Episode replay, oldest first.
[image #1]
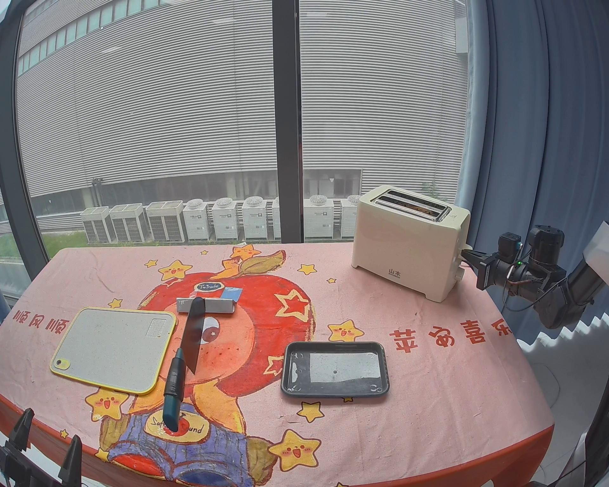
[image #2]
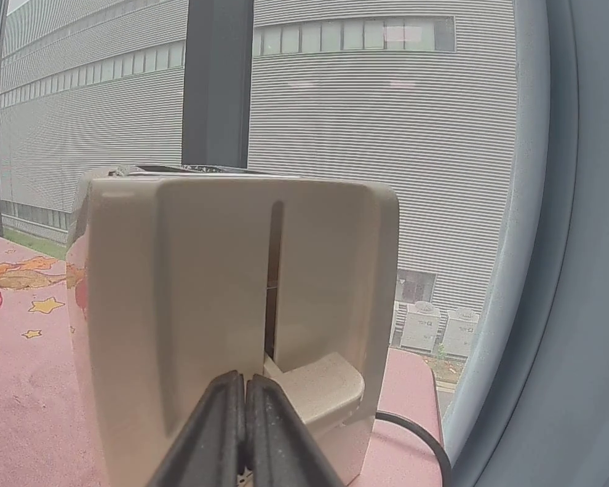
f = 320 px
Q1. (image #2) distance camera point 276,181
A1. 94 mm

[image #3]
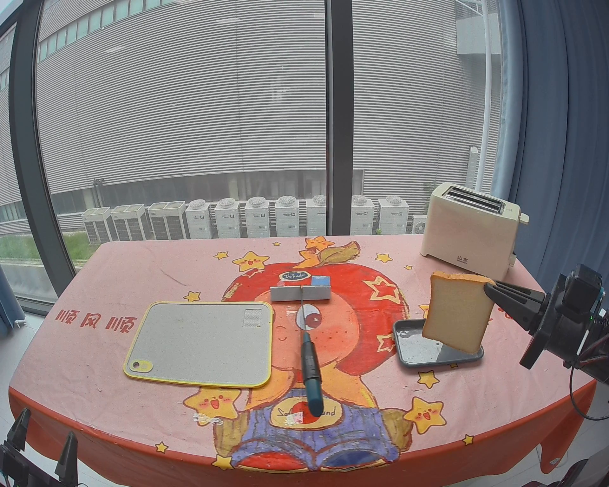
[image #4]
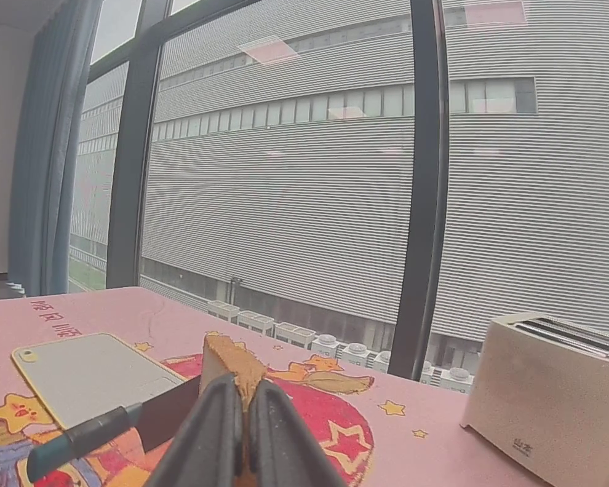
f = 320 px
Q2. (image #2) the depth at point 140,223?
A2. 72 mm

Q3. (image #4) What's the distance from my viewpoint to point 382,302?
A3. 969 mm

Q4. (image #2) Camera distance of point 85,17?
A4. 760 mm

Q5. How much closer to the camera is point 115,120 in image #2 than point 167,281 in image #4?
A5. 674 mm

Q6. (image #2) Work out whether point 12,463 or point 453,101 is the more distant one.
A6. Point 453,101

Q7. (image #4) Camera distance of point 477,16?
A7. 767 mm

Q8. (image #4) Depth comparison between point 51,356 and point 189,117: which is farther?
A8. Point 189,117

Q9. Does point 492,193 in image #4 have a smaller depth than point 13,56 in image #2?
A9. Yes

